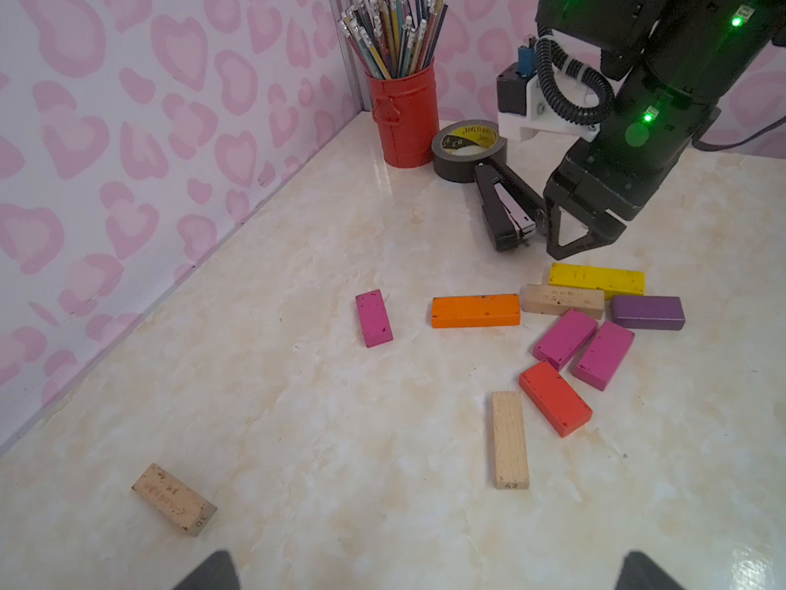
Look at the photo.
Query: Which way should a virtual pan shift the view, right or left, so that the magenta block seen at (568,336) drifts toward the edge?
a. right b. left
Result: b
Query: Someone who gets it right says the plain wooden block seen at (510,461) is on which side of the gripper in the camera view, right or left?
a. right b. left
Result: a
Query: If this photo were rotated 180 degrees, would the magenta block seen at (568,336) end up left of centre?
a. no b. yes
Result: b
